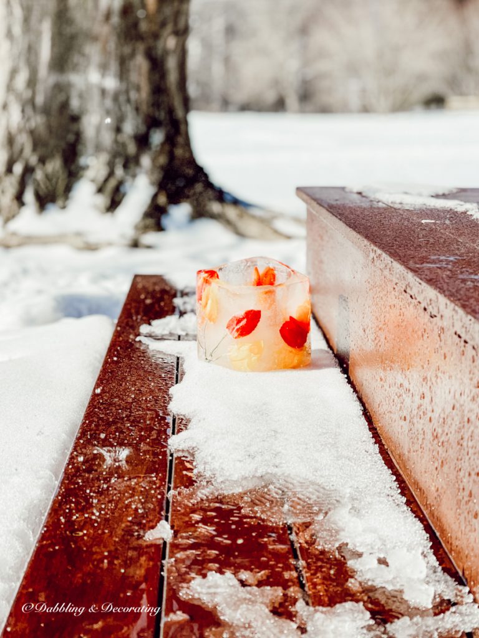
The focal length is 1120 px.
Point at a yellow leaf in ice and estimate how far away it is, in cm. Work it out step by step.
Pixel: (210, 303)
Endpoints: (209, 285), (211, 323)
Span in pixels = sqrt((211 - 209)^2 + (323 - 285)^2) = 38 px
Physical span: about 5.0 cm
Distance = focal length * physical span / span in pixels = 1120 * 5.0 / 38 = 147.4 cm
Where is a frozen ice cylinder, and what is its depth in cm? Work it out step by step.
Pixel: (254, 316)
Endpoints: (196, 288), (310, 342)
Span in pixels = sqrt((310 - 196)^2 + (342 - 288)^2) = 126 px
Physical span: about 16.5 cm
Distance = focal length * physical span / span in pixels = 1120 * 16.5 / 126 = 146.7 cm
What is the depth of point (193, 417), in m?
1.333
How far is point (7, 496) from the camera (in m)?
1.250
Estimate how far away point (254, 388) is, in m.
1.417
